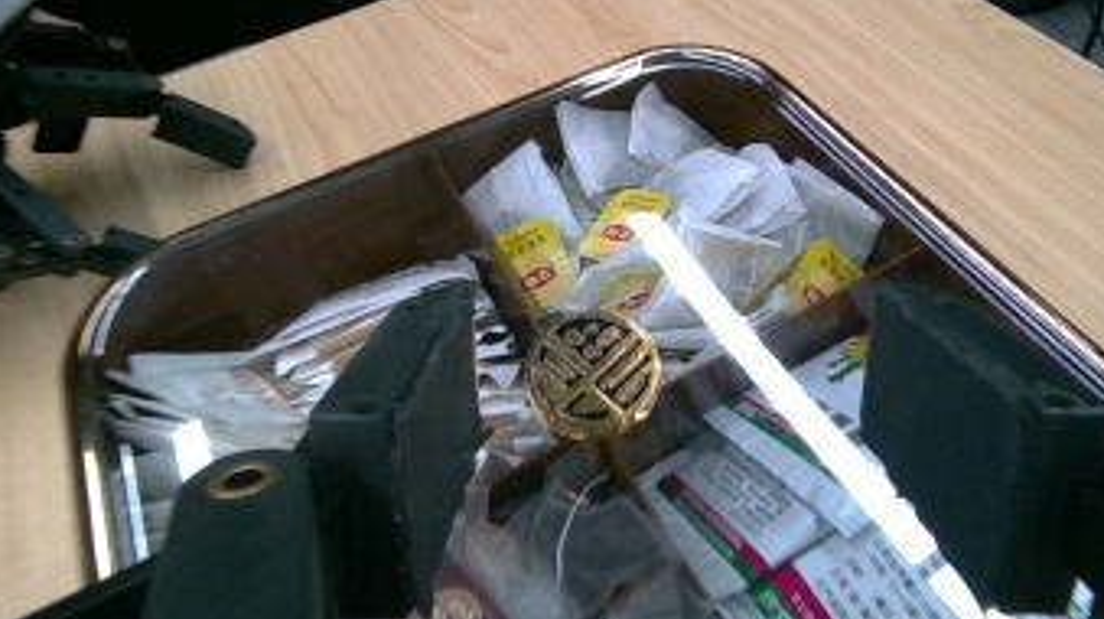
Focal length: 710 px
the gold disc at pixel (594, 356) - width (centimeters): 3.3
the gold disc at pixel (594, 356) distance from viewpoint (centimeters): 17.7
